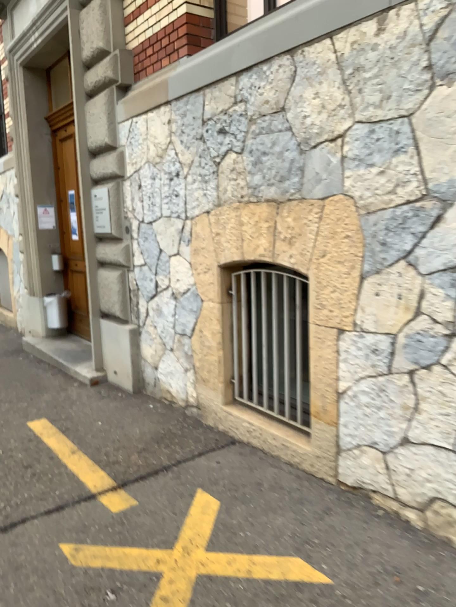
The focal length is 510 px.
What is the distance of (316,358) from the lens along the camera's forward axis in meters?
2.76

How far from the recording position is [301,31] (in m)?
2.59

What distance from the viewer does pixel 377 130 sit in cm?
229

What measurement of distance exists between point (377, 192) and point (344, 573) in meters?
1.64

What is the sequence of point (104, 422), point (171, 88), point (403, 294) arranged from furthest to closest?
1. point (104, 422)
2. point (171, 88)
3. point (403, 294)

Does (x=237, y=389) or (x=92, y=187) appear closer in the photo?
(x=237, y=389)

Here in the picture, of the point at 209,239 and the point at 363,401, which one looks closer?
the point at 363,401

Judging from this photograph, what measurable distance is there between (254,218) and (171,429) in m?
1.71

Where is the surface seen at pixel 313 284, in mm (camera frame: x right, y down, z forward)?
(459, -65, 2717)

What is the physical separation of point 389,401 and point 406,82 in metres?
1.41

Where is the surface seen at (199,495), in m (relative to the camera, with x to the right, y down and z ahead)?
(-0.14, 1.02, 2.63)

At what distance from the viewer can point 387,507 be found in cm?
249

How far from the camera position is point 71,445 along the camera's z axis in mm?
3508

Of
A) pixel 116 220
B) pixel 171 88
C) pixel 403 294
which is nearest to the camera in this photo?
pixel 403 294

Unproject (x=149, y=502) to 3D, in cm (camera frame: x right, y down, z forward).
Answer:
(-42, 111, 276)

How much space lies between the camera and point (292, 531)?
240cm

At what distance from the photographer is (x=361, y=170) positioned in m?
2.40

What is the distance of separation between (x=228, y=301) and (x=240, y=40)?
1.62 metres

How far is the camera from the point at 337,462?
8.92ft

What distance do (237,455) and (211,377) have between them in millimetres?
639

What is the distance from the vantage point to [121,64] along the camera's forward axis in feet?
14.3

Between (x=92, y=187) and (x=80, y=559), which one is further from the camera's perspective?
(x=92, y=187)

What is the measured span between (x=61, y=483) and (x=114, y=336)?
1869mm
